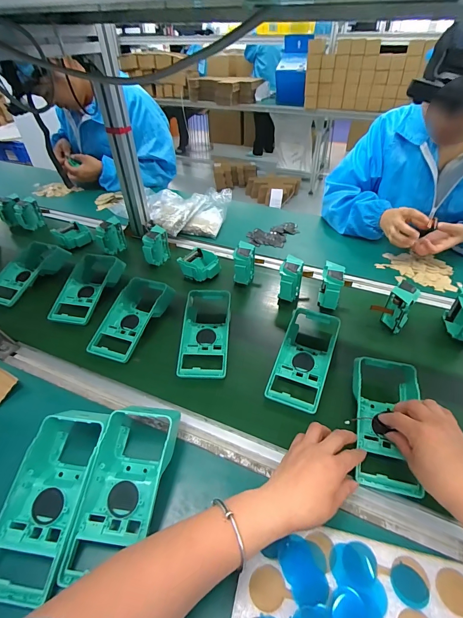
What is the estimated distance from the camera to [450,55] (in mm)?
559

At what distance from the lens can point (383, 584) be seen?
30.3 centimetres

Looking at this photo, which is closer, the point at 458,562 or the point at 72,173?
the point at 458,562

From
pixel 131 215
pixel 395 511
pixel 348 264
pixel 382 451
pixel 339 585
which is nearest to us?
pixel 339 585

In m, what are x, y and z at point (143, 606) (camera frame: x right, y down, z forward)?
(-0.068, 0.231, 0.246)

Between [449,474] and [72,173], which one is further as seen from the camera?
[72,173]

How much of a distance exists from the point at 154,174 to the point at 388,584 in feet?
4.149

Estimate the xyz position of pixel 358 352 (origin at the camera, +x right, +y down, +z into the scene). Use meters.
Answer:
(0.231, 0.079, 0.559)

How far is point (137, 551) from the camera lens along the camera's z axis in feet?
0.892

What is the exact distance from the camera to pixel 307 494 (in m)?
0.307

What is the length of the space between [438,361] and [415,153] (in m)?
0.554

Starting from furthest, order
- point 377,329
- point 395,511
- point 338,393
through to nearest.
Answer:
point 377,329, point 338,393, point 395,511

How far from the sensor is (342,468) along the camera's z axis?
0.333 m

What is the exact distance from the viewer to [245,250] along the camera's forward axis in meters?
0.683

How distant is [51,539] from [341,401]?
40.8 cm

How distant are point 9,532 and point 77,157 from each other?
1.197 metres

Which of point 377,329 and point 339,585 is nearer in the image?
point 339,585

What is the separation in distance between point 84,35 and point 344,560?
0.897 meters

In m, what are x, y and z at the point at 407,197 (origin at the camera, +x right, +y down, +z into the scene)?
(0.479, -0.303, 0.833)

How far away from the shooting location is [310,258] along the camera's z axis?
2.584 ft

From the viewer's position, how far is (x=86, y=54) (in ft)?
1.968

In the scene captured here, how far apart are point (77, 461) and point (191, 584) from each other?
0.248 meters

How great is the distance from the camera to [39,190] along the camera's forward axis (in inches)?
47.46
